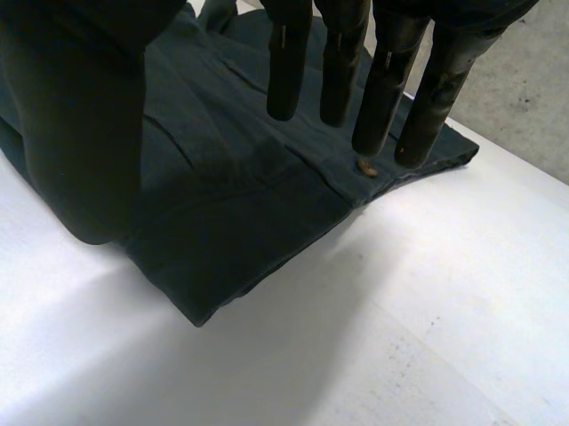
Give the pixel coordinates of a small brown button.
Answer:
[364,167]

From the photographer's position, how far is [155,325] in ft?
0.439

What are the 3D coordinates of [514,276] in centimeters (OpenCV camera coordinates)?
(16.1, 4.6, 24.0)

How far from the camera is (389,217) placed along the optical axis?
0.246 m

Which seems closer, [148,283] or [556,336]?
[148,283]

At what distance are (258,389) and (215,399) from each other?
16mm

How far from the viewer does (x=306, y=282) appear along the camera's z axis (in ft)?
0.561

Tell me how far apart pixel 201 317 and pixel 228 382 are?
2.6 cm

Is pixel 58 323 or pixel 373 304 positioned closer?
pixel 58 323

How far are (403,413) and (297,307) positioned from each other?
58 millimetres

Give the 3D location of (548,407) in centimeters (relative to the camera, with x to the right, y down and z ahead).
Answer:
(12.3, 9.1, 16.0)

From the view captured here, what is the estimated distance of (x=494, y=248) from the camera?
26.2cm

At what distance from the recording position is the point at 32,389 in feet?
0.355

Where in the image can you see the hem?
[231, 205]

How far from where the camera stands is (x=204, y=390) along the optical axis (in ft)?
0.396

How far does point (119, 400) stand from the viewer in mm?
113

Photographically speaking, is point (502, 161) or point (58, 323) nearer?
point (58, 323)

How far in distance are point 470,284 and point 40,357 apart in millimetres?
221

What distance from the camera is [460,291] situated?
0.677ft
